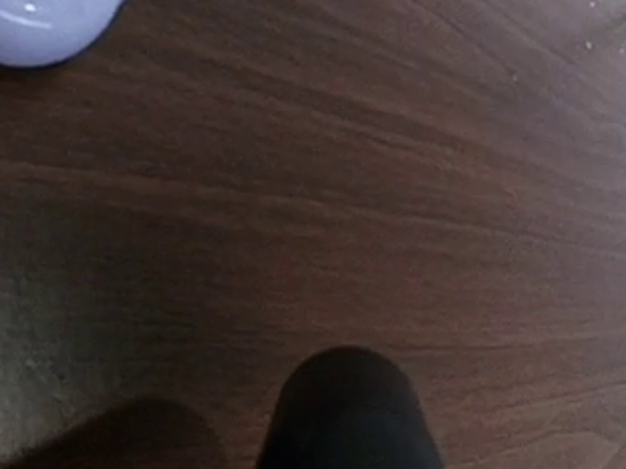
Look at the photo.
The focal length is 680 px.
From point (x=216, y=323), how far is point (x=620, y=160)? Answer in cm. 37.2
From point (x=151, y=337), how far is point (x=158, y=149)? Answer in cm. 4.5
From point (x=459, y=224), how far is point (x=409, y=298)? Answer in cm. 4.9
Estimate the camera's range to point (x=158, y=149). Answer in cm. 15.8
